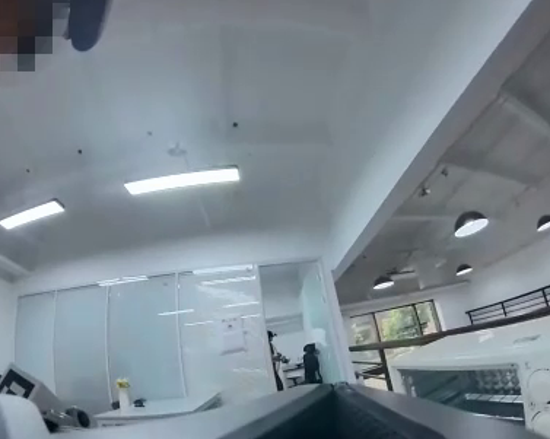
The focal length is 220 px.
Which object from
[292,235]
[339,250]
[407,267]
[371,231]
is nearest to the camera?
[371,231]

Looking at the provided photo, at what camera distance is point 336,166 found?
2864 millimetres

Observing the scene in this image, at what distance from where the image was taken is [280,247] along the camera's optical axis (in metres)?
3.346

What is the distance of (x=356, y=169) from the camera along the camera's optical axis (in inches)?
89.73

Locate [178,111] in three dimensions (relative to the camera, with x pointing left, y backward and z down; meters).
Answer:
(1.208, -2.750, -1.348)

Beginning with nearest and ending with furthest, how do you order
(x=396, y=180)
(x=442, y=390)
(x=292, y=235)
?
(x=442, y=390) < (x=396, y=180) < (x=292, y=235)

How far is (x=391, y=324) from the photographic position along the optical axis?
4.934 m

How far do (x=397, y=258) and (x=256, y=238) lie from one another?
429.4cm

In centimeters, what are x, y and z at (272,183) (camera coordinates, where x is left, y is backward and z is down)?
(5.2, -359.4, -57.2)

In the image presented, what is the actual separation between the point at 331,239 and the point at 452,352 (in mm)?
2933

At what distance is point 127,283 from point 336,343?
3.124 metres

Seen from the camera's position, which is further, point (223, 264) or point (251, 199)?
point (251, 199)

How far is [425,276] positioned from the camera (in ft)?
15.358

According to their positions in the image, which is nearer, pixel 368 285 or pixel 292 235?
pixel 292 235

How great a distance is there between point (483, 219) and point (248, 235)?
3.399 m

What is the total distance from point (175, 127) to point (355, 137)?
87.21 inches

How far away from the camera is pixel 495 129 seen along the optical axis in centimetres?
248.7

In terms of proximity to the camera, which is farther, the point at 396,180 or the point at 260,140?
the point at 260,140

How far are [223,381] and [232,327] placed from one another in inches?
27.21

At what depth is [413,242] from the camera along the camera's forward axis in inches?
214.24

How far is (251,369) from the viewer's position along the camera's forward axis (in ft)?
7.748

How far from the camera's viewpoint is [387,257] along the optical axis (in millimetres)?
5631

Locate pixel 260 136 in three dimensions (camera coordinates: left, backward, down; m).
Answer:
(0.213, -3.023, -1.099)
